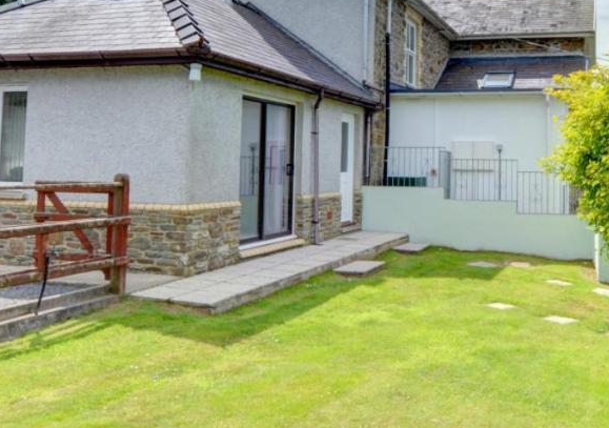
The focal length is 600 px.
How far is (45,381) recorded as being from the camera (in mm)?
5931

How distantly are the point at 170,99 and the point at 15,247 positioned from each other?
370 centimetres

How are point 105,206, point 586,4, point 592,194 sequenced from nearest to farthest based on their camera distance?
1. point 592,194
2. point 105,206
3. point 586,4

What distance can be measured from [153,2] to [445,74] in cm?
1095

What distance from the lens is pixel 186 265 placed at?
968 cm

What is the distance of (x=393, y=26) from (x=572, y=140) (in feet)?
30.6

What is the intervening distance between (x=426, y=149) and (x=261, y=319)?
30.7ft

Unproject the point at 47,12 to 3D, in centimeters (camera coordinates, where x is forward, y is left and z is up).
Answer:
(1195, 458, 381)

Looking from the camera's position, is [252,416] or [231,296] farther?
[231,296]

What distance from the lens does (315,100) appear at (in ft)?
41.6

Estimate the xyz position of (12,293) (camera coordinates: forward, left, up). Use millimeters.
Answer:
(8594, 3427, -875)

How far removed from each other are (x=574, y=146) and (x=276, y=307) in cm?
450

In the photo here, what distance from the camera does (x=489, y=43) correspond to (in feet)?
64.7

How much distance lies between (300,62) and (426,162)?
15.6 ft

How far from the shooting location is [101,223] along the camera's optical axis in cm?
815

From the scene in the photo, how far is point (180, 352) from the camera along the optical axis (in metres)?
6.65

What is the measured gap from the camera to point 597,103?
703 centimetres

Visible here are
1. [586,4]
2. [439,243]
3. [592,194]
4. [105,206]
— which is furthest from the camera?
[586,4]

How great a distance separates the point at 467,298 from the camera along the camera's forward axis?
8840 mm

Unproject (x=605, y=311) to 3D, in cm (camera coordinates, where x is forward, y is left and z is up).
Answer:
(805, -426, -141)

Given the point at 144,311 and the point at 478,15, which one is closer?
the point at 144,311

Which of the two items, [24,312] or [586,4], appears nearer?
[24,312]

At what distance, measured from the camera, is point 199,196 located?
384 inches
